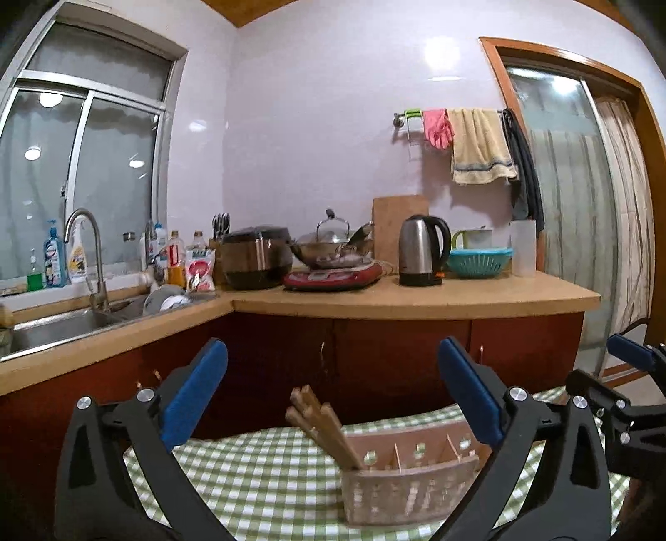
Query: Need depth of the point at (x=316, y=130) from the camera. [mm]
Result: 1231mm.
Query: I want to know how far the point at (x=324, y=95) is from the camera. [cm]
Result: 118.7cm.
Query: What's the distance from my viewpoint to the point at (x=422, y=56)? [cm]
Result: 96.3cm.
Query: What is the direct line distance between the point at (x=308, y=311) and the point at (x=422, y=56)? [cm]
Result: 140.2cm.
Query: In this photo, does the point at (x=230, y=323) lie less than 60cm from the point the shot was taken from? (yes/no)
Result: No.
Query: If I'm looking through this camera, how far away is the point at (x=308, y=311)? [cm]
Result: 70.5cm.
